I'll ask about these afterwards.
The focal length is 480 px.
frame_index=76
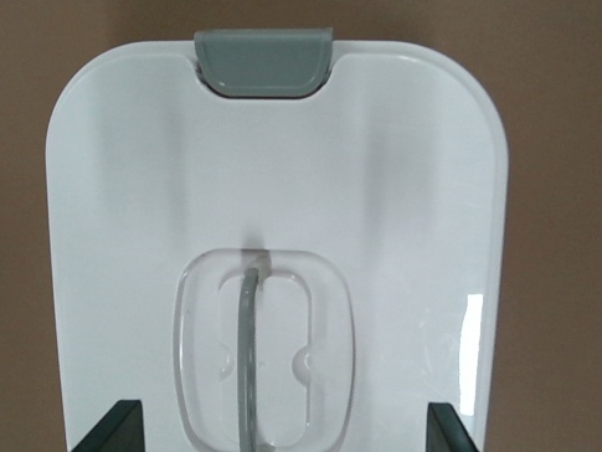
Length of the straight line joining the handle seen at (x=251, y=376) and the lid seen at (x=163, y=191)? 4.2 inches.
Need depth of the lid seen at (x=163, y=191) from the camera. 9.6 inches.
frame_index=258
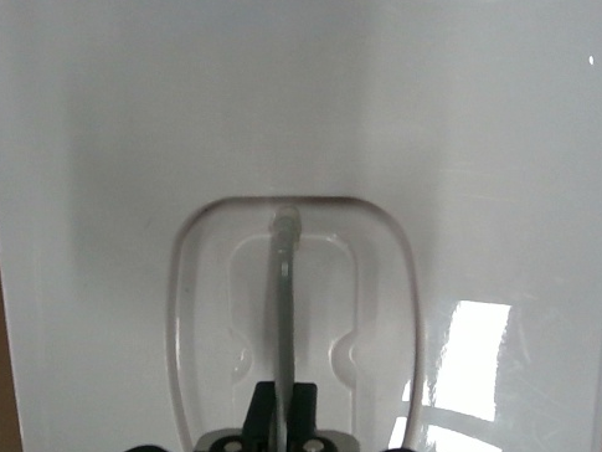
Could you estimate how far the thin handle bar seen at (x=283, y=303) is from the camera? 6.8 inches.
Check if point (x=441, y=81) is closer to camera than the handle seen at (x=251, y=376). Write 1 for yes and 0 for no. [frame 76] 1
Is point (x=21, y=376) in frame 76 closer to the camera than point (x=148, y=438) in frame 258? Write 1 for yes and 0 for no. 0
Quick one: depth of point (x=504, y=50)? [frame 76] 14.0 inches.
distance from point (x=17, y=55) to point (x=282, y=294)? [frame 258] 5.1 inches.
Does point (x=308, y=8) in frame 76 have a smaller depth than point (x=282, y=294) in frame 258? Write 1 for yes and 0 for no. 0
